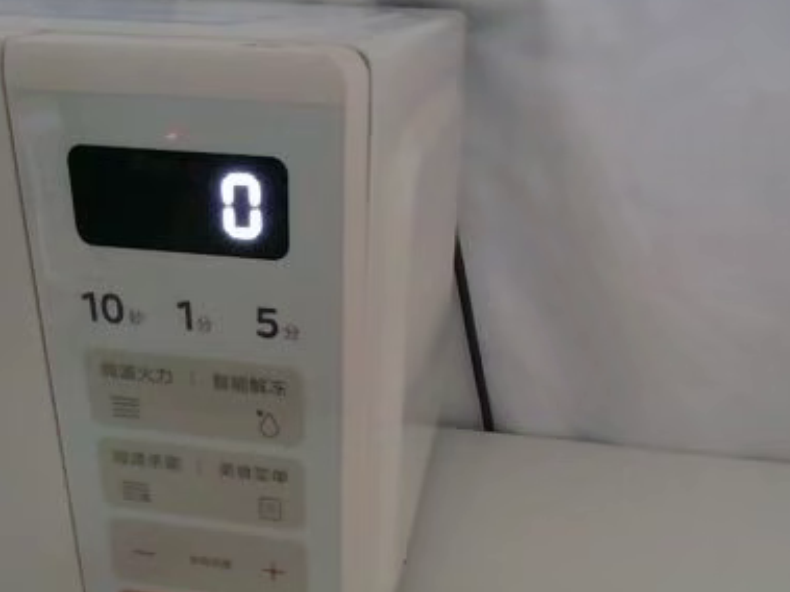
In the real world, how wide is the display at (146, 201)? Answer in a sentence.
In reality, the display at (146, 201) is 2 cm wide.
